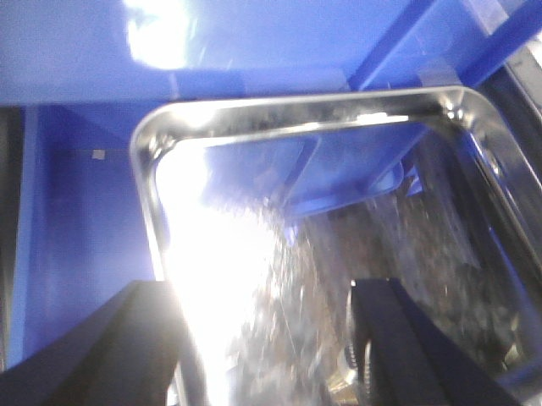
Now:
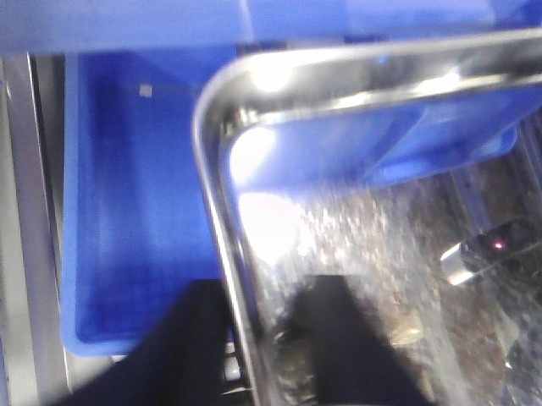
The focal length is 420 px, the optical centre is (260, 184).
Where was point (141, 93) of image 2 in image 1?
[94, 156]
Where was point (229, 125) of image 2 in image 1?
[157, 146]
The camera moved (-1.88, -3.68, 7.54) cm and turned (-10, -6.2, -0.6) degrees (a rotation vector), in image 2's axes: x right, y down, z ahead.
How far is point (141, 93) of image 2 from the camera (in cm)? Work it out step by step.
In image 1: (94, 156)
Lens distortion: small
With the camera's turn undone = (94, 156) rotated by (10, 6.2, 0.6) degrees = (142, 82)
Shift in y = 82 - 93 = -11 px
Pixels from centre = 82 - 184 = -102 px
Depth = (focal length × move down - pixels from centre × move ahead) / shift = (420 × (-3.68) - (-102) × 7.54) / (-11) = (-1545.6 - (-769.08)) / (-11) = -776.52 / (-11) = 70.6 cm
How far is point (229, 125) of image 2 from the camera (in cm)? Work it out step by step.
In image 1: (157, 146)
Lens distortion: small
With the camera's turn undone = (157, 146) rotated by (10, 6.2, 0.6) degrees = (203, 71)
Shift in y = 71 - 125 = -54 px
Pixels from centre = 71 - 184 = -113 px
Depth = (focal length × move down - pixels from centre × move ahead) / shift = (420 × (-3.68) - (-113) × 7.54) / (-54) = (-1545.6 - (-852.02)) / (-54) = -693.58 / (-54) = 12.8 cm
